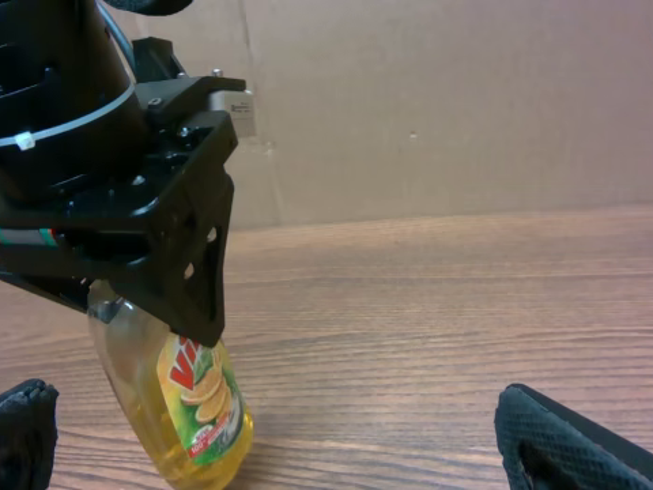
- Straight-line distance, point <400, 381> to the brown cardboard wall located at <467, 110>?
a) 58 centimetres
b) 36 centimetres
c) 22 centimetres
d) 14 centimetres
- b
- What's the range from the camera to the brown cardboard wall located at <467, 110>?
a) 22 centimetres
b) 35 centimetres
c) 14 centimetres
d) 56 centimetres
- d
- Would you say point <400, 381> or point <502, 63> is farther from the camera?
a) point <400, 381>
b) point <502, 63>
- b
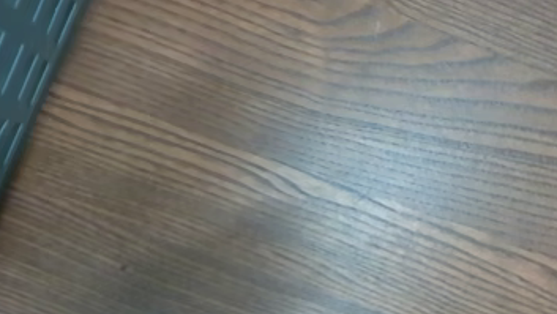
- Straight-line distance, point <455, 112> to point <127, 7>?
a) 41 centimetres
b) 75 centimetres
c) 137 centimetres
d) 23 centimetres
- d
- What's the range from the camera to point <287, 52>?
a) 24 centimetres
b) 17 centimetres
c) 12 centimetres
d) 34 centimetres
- d
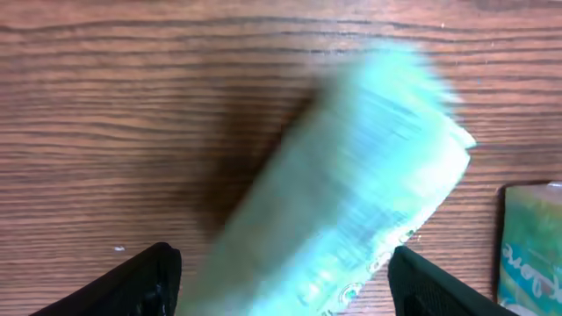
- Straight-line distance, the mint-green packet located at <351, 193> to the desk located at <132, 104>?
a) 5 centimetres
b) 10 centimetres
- b
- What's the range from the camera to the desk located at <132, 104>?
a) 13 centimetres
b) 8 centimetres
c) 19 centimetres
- a
